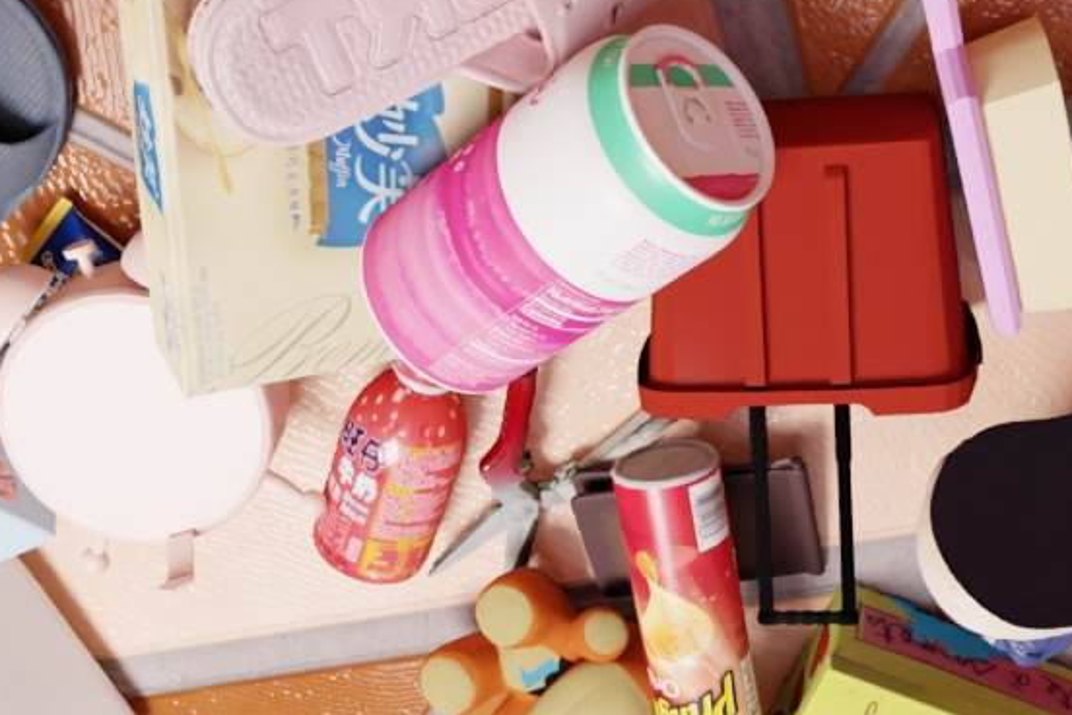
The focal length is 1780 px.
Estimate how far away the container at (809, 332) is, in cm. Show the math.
Opposite edges: (923, 95), (762, 623)
Physical size ≈ 23.8 cm
Size in the image = √((923 − 762)² + (623 − 95)²) = 552 px
Distance = focal length × physical size / size in the image = 1780 × 23.8 / 552 = 76.7 cm
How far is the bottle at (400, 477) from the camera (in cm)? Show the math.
Opposite edges: (420, 391), (356, 580)
Physical size ≈ 9.8 cm
Size in the image = √((420 − 356)² + (580 − 391)²) = 200 px
Distance = focal length × physical size / size in the image = 1780 × 9.8 / 200 = 87.2 cm
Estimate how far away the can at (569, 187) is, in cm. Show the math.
Opposite edges: (377, 327), (754, 90)
Physical size ≈ 17.2 cm
Size in the image = √((754 − 377)² + (327 − 90)²) = 445 px
Distance = focal length × physical size / size in the image = 1780 × 17.2 / 445 = 68.8 cm
